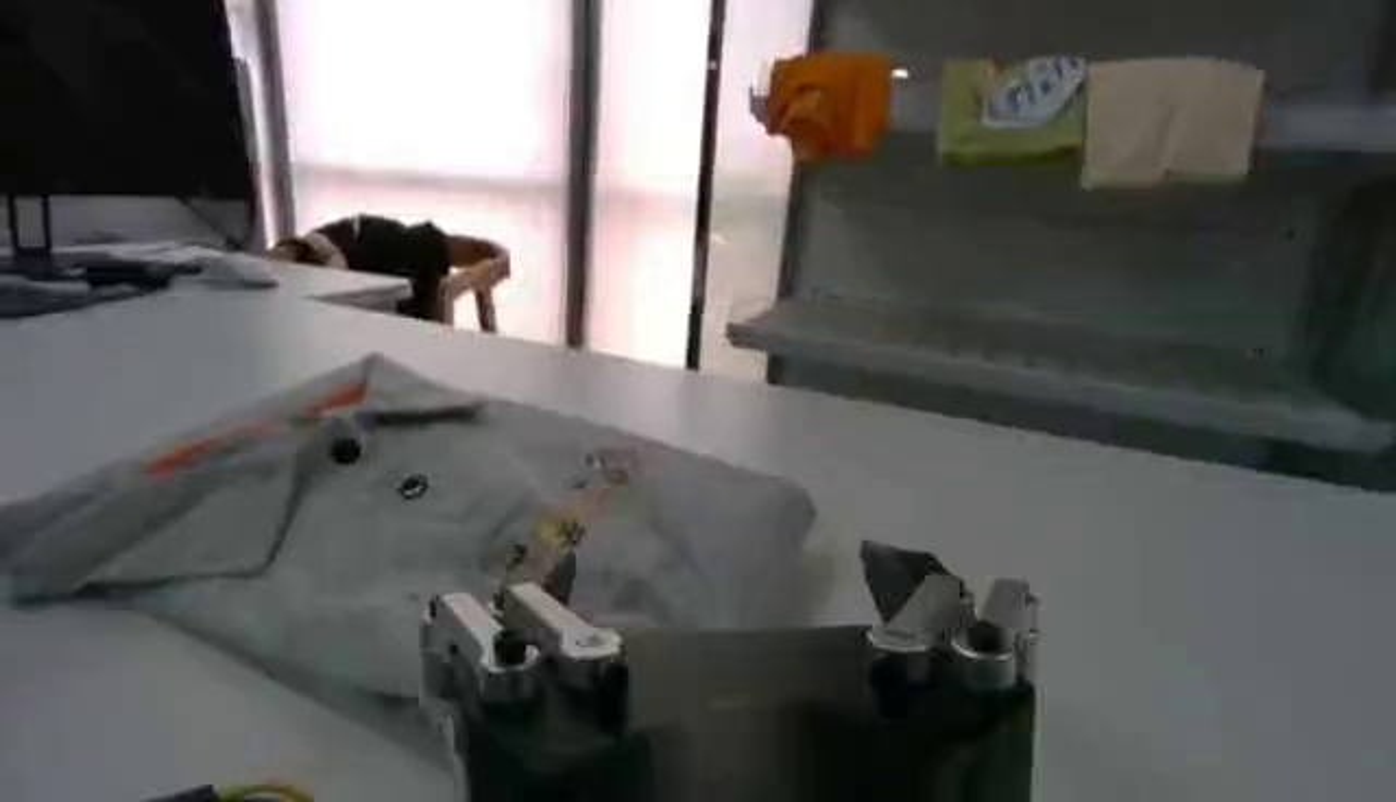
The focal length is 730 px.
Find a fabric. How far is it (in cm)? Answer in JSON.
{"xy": [1170, 107], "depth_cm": 91.4}
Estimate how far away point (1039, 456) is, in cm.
52.1
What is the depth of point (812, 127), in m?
1.075
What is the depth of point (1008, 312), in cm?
139.1
